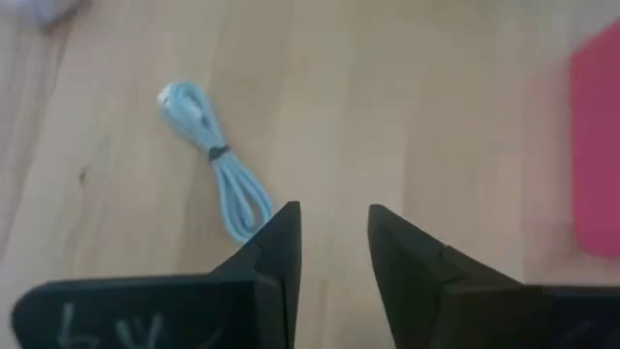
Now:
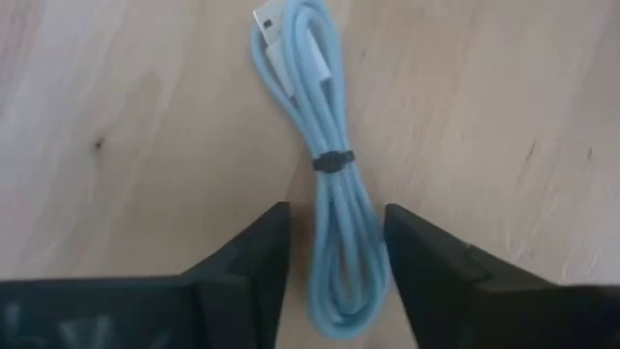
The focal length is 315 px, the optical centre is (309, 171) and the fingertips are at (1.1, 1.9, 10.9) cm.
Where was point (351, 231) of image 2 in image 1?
[238, 186]
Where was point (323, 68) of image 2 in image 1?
[201, 113]
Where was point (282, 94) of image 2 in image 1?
[184, 130]
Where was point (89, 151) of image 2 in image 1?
[79, 178]
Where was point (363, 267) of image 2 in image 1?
[252, 204]
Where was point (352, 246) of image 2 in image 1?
[238, 195]
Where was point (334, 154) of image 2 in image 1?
[216, 149]
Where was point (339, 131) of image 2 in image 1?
[216, 138]
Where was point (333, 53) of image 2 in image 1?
[204, 104]
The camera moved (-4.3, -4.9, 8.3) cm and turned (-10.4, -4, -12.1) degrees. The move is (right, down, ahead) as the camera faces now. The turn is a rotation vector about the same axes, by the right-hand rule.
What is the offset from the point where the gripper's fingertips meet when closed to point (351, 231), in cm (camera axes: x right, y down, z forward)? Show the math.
In image 1: (238, 186)
Lens distortion: small
With the camera's turn undone = (238, 186) rotated by (10.4, 4, 12.1) degrees = (264, 116)
Disparity in y = 116 − 231 = -115 px
Pixels from centre = 116 − 171 = -55 px
Depth = (focal length × move down − pixels from centre × move ahead) ÷ disparity = (315 × (-4.9) − (-55) × 8.3) ÷ (-115) = (-1543.5 − (-456.5)) ÷ (-115) = -1087 ÷ (-115) = 9.5 cm
Right of the camera = (x − centre x) × depth ÷ focal length = (351 − 309) × 9.5 ÷ 315 = 1.3 cm
Down from the camera = (y − centre y) × depth ÷ focal length = (231 − 171) × 9.5 ÷ 315 = 1.8 cm
Offset = (right, down, depth) − fingertips = (1.3, 1.8, 9.5) − (1.1, 1.9, 10.9) = (0.2, -0.1, -1.4) cm
If I closed now, would that point be between the fingertips? yes
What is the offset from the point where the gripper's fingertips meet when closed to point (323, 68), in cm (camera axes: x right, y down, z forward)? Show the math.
In image 1: (201, 113)
Lens distortion: small
With the camera's turn undone = (201, 113) rotated by (10.4, 4, 12.1) degrees = (241, 33)
Disparity in x = 241 − 323 = -82 px
Pixels from centre = 241 − 309 = -68 px
Depth = (focal length × move right − pixels from centre × move ahead) ÷ disparity = (315 × (-4.3) − (-68) × 8.3) ÷ (-82) = (-1354.5 − (-564.4)) ÷ (-82) = -790.1 ÷ (-82) = 9.6 cm
Right of the camera = (x − centre x) × depth ÷ focal length = (323 − 309) × 9.6 ÷ 315 = 0.4 cm
Down from the camera = (y − centre y) × depth ÷ focal length = (68 − 171) × 9.6 ÷ 315 = -3.1 cm
Offset = (right, down, depth) − fingertips = (0.4, -3.1, 9.6) − (1.1, 1.9, 10.9) = (-0.7, -5.0, -1.3) cm
If I closed now, would that point be between the fingertips? no
